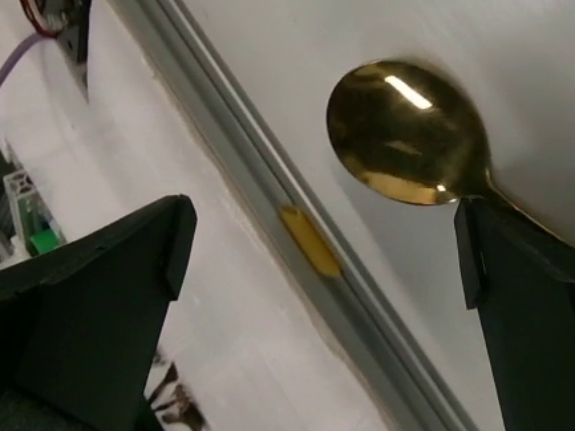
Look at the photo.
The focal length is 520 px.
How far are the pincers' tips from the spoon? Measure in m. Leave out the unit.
0.032
